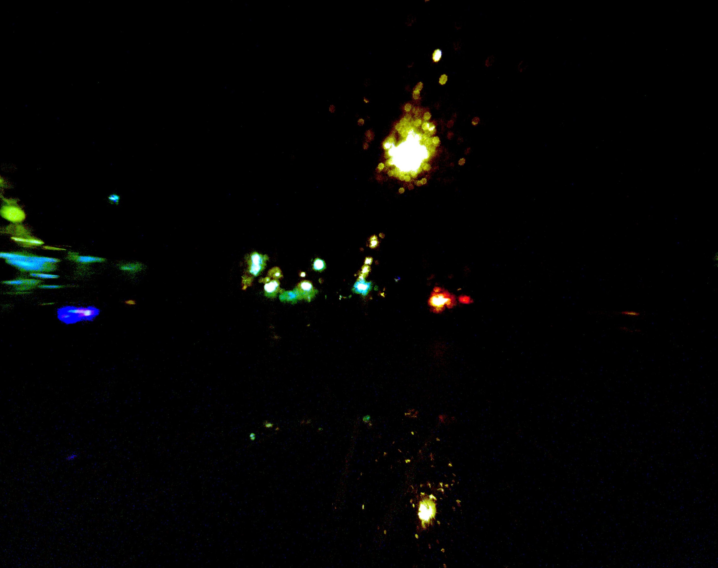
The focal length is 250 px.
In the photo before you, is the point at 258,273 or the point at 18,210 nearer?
the point at 18,210

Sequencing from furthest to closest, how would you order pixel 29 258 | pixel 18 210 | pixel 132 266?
pixel 132 266
pixel 29 258
pixel 18 210

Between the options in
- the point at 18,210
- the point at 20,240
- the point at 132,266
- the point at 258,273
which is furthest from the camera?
the point at 258,273

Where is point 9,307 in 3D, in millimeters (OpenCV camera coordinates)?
(-5240, 309, 3766)

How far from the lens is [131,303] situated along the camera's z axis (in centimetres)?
595

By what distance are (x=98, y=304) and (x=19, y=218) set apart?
82.1 inches

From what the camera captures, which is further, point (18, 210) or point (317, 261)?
point (317, 261)

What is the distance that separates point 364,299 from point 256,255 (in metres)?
13.5

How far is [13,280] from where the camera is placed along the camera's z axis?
3972 mm

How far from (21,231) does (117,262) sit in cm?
177

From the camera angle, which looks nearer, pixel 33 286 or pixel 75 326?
pixel 33 286

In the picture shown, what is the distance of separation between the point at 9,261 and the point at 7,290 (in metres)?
0.43

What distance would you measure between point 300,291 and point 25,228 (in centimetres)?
2041

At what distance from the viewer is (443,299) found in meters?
8.27

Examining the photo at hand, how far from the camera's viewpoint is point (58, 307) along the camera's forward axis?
424cm

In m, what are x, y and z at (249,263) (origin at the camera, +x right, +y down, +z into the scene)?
(-9.39, -1.95, 21.36)

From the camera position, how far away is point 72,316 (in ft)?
15.2

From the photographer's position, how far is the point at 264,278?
57.2ft

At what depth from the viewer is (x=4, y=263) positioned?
3640 mm

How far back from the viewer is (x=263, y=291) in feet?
70.6

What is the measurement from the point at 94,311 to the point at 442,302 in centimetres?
867

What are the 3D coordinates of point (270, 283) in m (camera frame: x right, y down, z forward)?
(-7.79, -0.32, 21.77)

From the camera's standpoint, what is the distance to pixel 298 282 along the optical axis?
2383cm
